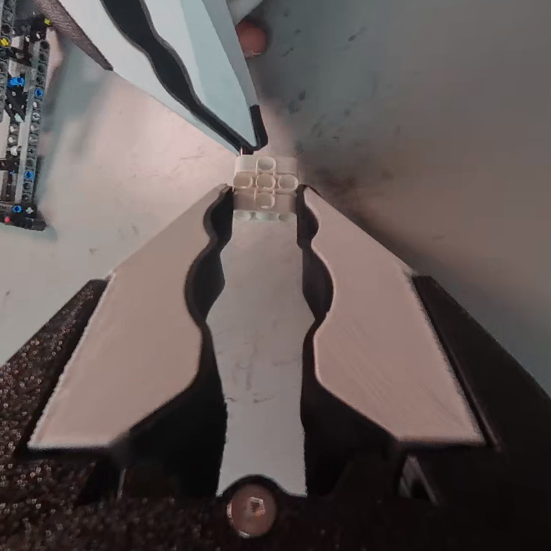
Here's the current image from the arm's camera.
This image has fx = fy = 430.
the spot at pixel <401, 474> z distance from camera: 6.7 cm
farther one between the spot at pixel <378, 313> and the spot at pixel <76, 278>: the spot at pixel <76, 278>
Distance (the spot at pixel <502, 141>, the spot at pixel <76, 278>): 22.9 cm
the spot at pixel <397, 321> z distance from camera: 8.6 cm
